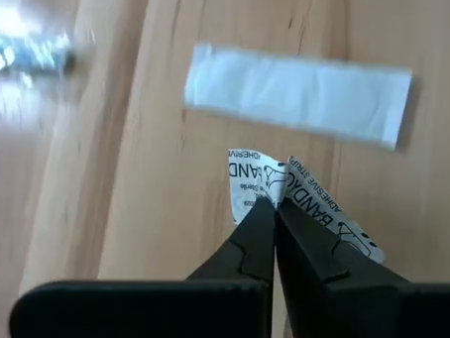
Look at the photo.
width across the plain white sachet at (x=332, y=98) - 2.9 cm.
